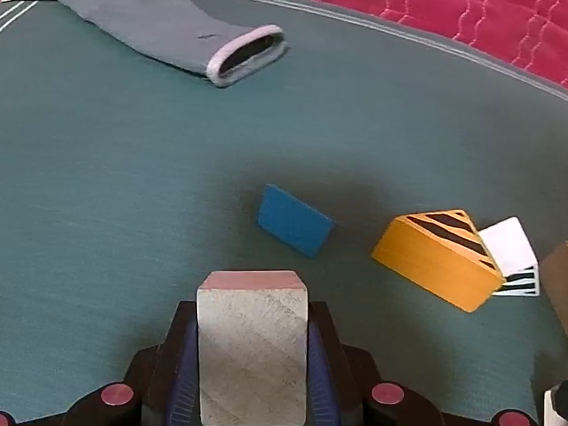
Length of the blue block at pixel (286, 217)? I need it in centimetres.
3.1
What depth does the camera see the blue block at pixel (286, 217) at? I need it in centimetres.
17.8
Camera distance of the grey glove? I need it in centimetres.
28.9
